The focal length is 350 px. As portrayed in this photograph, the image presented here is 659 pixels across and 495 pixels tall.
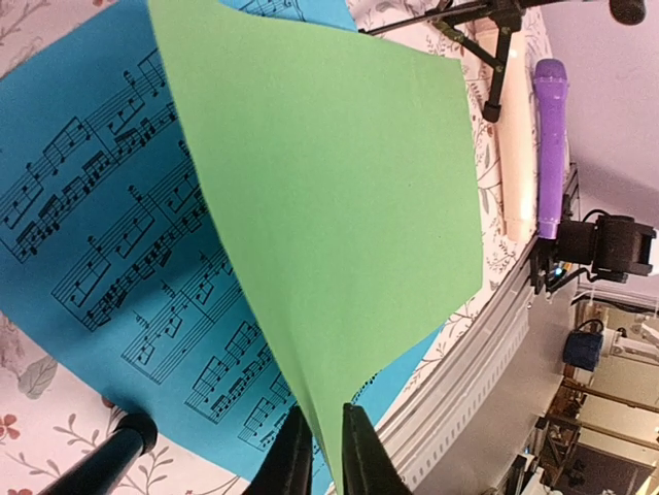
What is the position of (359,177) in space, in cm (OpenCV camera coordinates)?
(1.9, -3.6, 19.4)

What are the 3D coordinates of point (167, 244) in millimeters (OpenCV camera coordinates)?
(-66, 1, 135)

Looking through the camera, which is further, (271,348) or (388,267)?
(388,267)

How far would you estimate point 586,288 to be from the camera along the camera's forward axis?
63.3 centimetres

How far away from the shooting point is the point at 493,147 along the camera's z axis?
301mm

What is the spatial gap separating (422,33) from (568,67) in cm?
44.9

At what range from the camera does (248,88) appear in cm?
14.3

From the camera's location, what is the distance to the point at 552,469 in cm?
232.4

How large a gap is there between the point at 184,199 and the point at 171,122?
33 mm

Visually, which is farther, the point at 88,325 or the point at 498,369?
the point at 498,369

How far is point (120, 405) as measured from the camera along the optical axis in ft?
0.41

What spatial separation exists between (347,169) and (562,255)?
0.40m

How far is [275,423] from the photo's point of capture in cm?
18.0

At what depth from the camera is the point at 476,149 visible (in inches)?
11.01

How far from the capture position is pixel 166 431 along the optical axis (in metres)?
0.14

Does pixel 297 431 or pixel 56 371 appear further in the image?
pixel 56 371

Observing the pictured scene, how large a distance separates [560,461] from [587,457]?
349 mm

